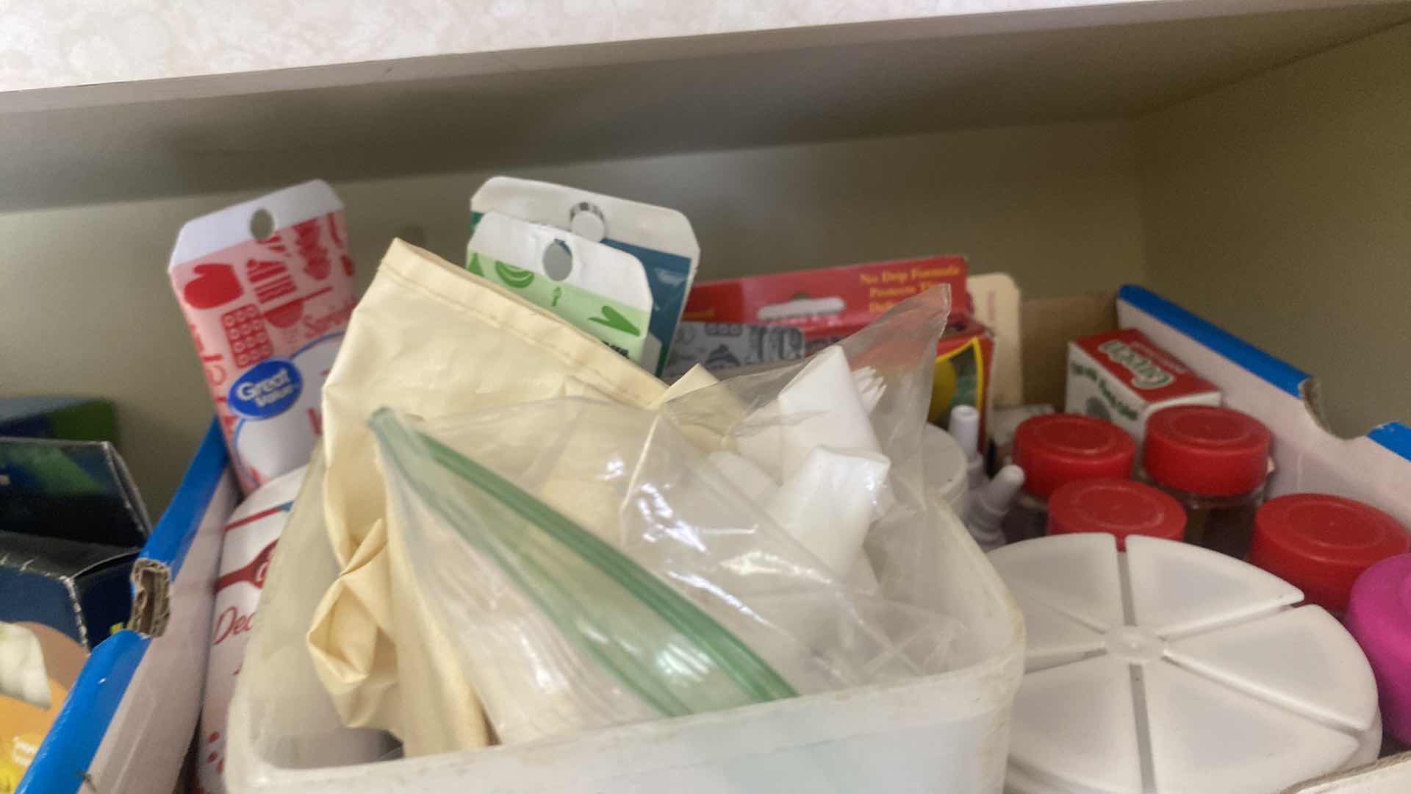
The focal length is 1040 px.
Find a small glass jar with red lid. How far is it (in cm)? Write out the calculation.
Pixel: (1210, 470)
Edge pixels: (1179, 406), (1248, 553)
Span in pixels = sqrt((1248 - 1179)^2 + (553 - 406)^2) = 162 px
Real span: about 4.8 cm
Distance = focal length * real span / span in pixels = 1040 * 4.8 / 162 = 30.8 cm
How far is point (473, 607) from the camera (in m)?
0.169
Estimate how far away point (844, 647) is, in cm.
17.7
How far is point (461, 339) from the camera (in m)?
0.224
